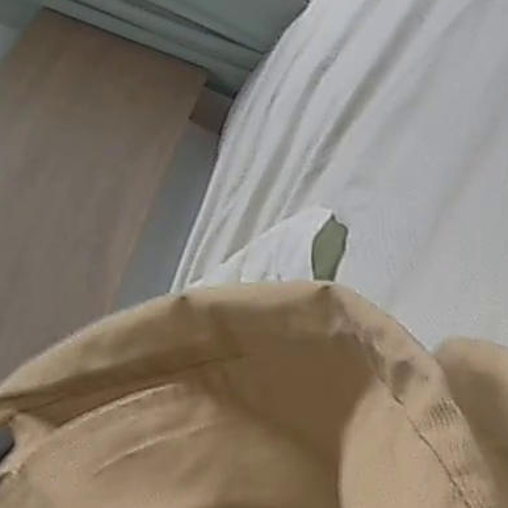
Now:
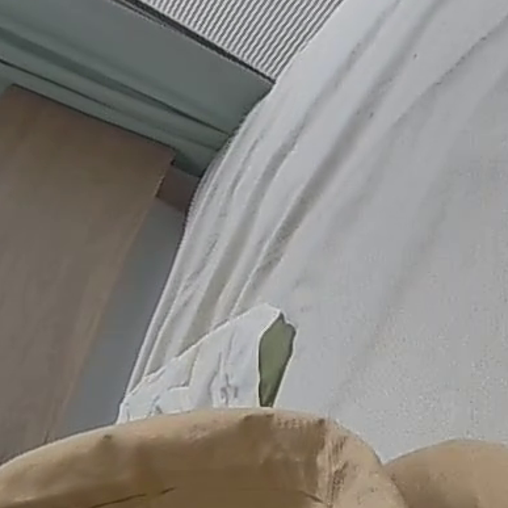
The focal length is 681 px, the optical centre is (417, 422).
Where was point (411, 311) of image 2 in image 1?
[475, 197]
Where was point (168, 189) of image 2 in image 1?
[202, 111]
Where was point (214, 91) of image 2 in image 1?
[248, 11]
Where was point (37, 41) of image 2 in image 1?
out of view
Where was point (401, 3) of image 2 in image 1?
out of view
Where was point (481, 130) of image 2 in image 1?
out of view
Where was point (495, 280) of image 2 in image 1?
out of view
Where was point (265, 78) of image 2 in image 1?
out of view
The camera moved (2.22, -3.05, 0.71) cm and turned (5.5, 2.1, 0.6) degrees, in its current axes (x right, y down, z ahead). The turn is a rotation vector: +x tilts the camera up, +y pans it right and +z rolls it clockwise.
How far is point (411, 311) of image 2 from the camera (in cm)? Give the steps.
In image 1: (475, 197)
Lens distortion: too large to triangulate
Estimated depth: about 39.6 cm
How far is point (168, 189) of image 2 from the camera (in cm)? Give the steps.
In image 1: (202, 111)
Lens distortion: too large to triangulate
Estimated depth: about 142.5 cm
